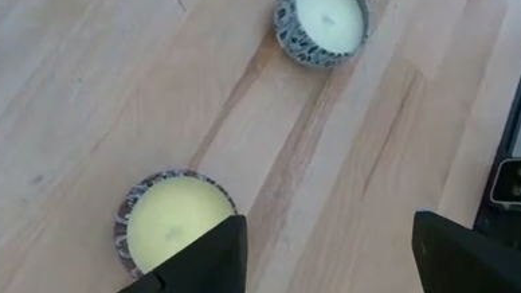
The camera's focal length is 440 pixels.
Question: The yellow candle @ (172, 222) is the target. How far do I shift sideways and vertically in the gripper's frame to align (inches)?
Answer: 2.7 left and 2.1 down

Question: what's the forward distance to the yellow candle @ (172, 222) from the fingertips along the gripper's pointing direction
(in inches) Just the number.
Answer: 3.8

